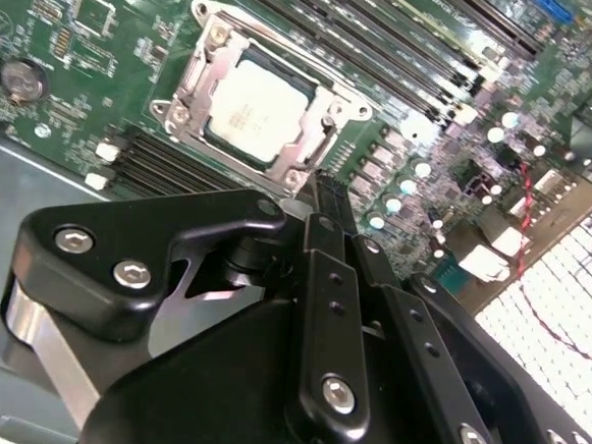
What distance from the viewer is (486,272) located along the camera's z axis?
0.748ft

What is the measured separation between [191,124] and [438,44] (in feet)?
0.43

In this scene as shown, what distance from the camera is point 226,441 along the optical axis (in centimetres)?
5.6

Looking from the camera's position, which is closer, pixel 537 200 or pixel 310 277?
pixel 310 277

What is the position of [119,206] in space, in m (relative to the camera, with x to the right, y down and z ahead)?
(-0.037, -0.003, 0.085)

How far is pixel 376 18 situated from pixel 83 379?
0.19 meters

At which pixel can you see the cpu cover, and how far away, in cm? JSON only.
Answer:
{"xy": [299, 151], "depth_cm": 21.8}

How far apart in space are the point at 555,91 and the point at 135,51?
215 millimetres

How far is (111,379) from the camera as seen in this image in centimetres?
6.4

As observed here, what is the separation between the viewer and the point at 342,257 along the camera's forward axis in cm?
11.1

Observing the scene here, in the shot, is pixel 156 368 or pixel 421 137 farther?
pixel 421 137

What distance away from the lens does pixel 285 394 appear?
66 mm

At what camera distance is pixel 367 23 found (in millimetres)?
190

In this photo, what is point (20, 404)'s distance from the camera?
0.14 metres

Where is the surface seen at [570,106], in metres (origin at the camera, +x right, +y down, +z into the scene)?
(0.143, -0.060, 0.208)

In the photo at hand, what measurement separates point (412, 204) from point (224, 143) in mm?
115

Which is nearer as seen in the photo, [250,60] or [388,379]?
[388,379]

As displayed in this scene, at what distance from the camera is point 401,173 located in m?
0.23
